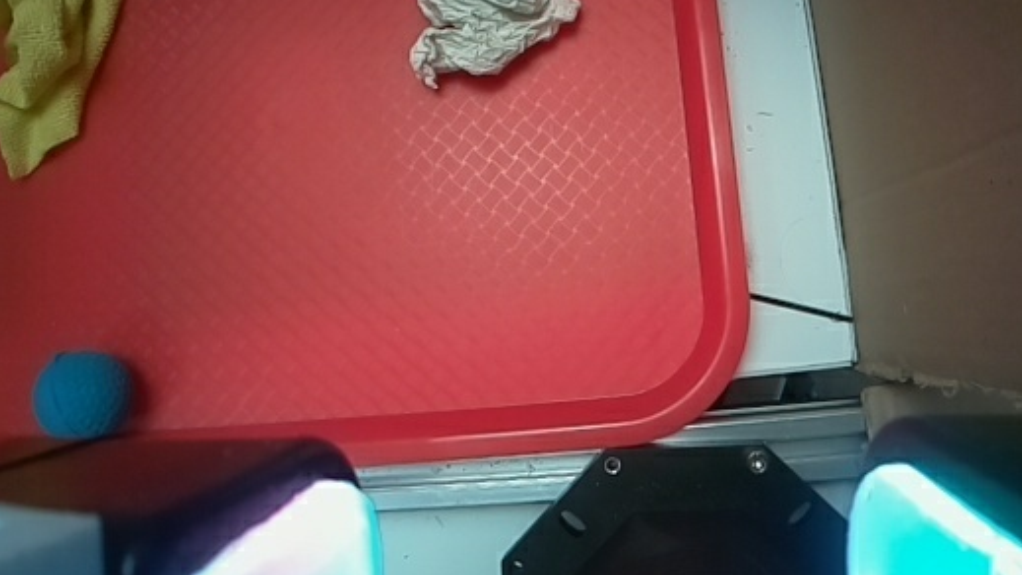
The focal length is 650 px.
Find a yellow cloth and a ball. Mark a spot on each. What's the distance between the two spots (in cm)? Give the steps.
Yellow cloth: at (54, 30), depth ≈ 28.5 cm
Ball: at (81, 394), depth ≈ 26.5 cm
Difference across the image ≈ 17.0 cm
Depth difference = 28.5 − 26.5 = 2.0 cm
Distance = √(difference across the image² + depth difference²) = √(17.0² + 2.0²) = 17.1 cm
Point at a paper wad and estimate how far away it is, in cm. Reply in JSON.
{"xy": [485, 6], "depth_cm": 28.7}
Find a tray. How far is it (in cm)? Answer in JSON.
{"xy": [386, 258], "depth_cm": 29.1}
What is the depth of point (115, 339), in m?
0.289
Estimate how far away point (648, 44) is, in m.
0.298
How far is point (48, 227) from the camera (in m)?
0.294
